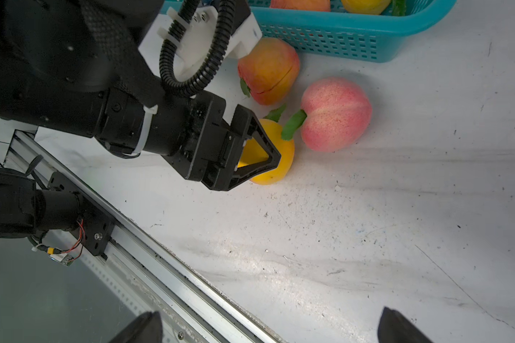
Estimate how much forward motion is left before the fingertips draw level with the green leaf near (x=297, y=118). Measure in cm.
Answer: 19.2 centimetres
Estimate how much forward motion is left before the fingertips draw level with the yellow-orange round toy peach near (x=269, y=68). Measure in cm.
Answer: 23.6 centimetres
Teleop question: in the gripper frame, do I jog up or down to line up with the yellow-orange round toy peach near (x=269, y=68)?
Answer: up
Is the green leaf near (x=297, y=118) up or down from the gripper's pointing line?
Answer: up
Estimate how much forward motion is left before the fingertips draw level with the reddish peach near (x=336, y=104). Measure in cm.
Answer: 18.1 centimetres
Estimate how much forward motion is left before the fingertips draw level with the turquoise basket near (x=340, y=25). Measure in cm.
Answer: 17.1 centimetres
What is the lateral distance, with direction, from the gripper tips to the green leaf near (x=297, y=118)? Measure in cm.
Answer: right 2.8 centimetres
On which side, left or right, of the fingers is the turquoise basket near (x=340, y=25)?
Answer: right
